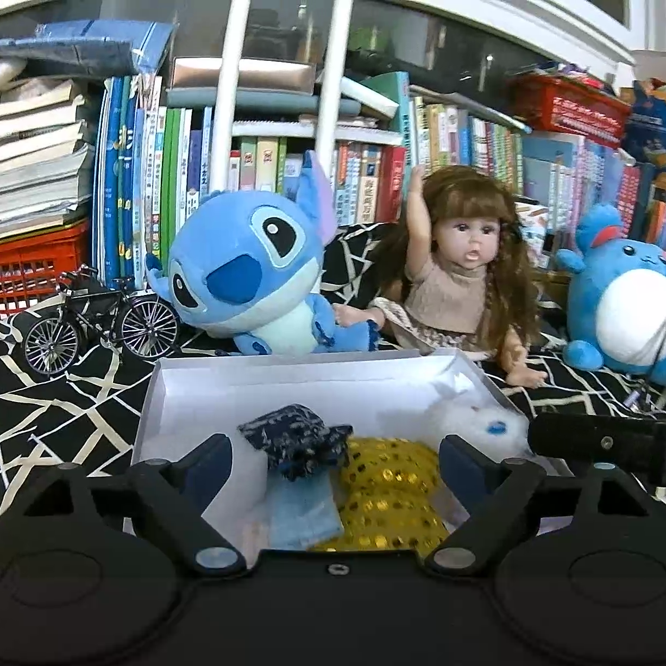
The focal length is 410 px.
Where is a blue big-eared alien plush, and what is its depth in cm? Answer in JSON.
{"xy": [243, 272], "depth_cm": 31.2}
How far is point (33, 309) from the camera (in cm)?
33.6
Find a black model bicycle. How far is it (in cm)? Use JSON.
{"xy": [102, 321], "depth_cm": 37.3}
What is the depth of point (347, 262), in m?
0.47
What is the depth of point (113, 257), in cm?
38.6
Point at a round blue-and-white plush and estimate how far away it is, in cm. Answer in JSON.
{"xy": [629, 315], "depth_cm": 41.6}
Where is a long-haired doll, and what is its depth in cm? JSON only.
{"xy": [466, 283], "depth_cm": 42.2}
